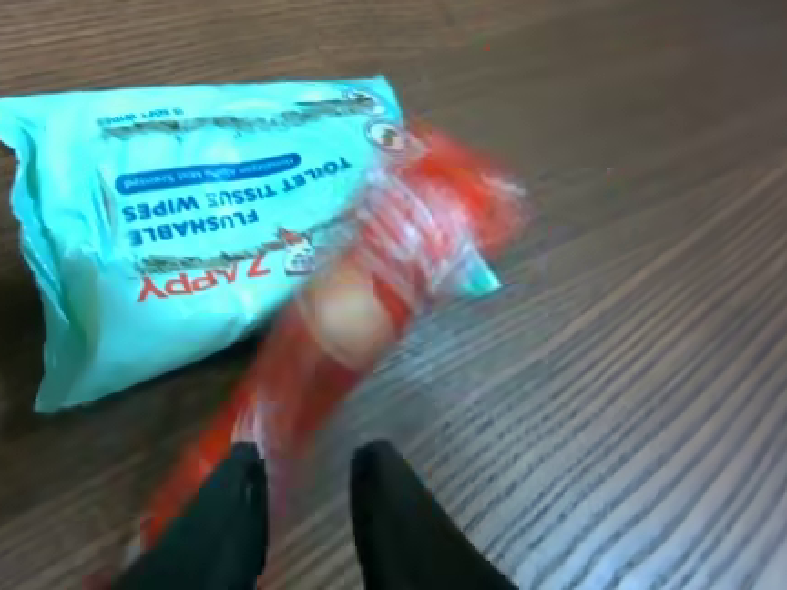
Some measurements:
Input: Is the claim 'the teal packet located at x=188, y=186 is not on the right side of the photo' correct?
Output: yes
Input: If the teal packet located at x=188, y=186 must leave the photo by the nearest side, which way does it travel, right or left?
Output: left
